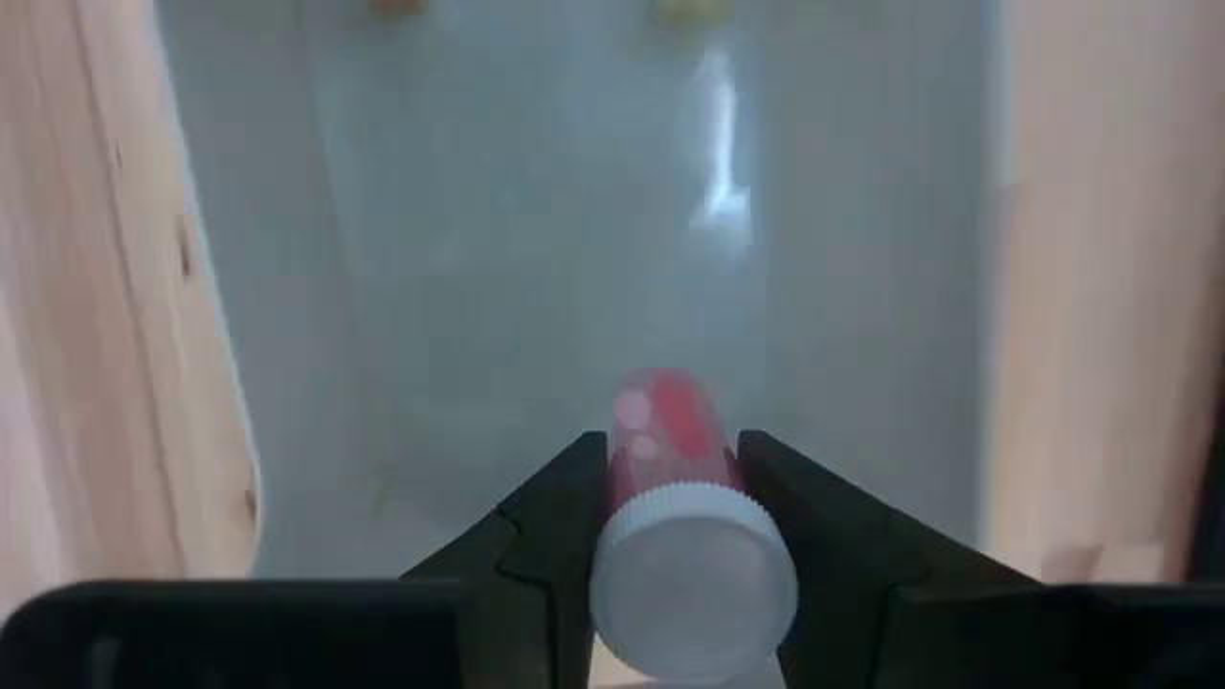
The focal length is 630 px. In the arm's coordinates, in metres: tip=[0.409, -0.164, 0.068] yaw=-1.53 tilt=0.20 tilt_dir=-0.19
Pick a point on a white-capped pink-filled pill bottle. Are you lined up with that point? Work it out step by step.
White-capped pink-filled pill bottle: pixel (674, 527)
Where the gripper would land: (673, 453)
Offset right in the picture ≈ -0.005 m
Offset up in the picture ≈ 0.004 m
Picture right, in the arm's axes = (cos(yaw), sin(yaw)) = (cos(-1.53), sin(-1.53)) = (0.041, -0.999)
Picture up, in the arm's axes = (-sin(yaw), cos(yaw)) = (0.999, 0.041)
Move = offset right * picture right + offset up * picture up = -0.005 * (0.041, -0.999) + 0.004 * (0.999, 0.041) = (0.004, 0.005) m
Goal = tip + move = (0.409, -0.164) + (0.004, 0.005) = (0.413, -0.159) m
Distance to move = sqrt(0.004^2 + 0.005^2) = 0.006 m
Lined up (within 0.02 m)? 0.006 < 0.02, so yes
